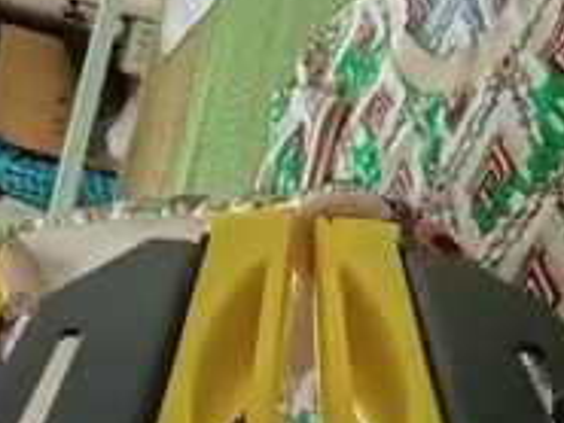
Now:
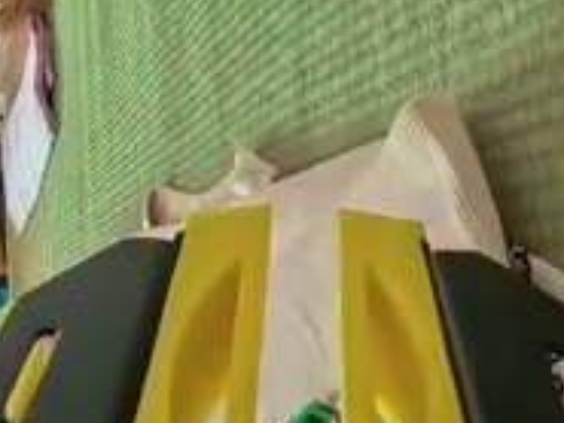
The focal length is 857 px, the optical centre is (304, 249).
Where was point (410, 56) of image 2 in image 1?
out of view
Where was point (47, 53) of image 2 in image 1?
out of view
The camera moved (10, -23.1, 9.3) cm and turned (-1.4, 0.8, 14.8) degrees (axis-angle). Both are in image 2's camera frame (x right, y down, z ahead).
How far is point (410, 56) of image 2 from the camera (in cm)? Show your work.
In image 1: out of view, so can't triangulate
Depth ≈ 27.2 cm
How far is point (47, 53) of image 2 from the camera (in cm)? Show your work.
In image 1: out of view, so can't triangulate
Depth ≈ 90.7 cm
